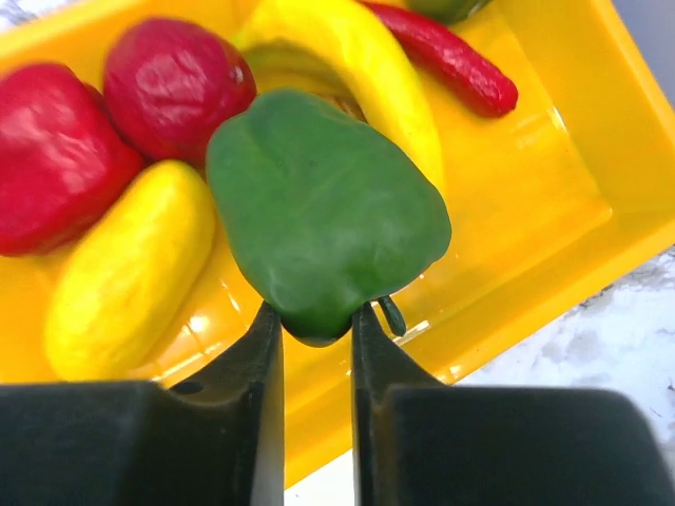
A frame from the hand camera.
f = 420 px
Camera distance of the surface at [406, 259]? around 0.121 m
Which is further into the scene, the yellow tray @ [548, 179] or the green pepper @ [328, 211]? the yellow tray
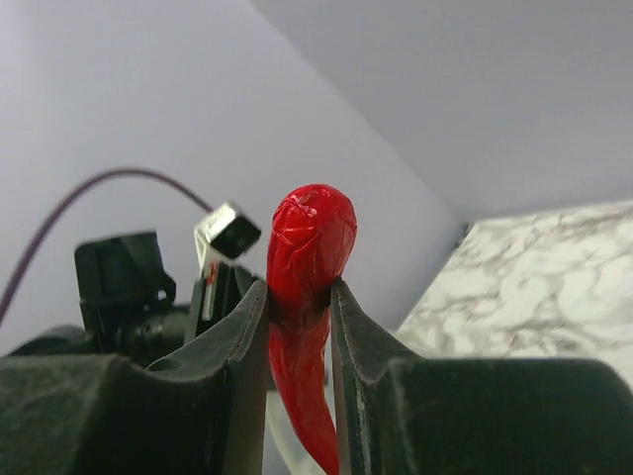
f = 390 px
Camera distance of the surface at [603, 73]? around 0.413 m
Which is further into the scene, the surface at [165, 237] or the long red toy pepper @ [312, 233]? the surface at [165, 237]
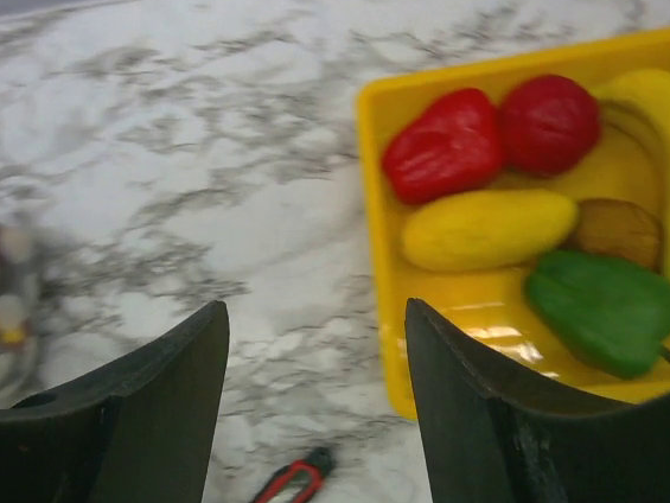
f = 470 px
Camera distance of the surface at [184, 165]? around 0.429 m
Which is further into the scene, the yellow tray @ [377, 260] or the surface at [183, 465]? the yellow tray @ [377, 260]
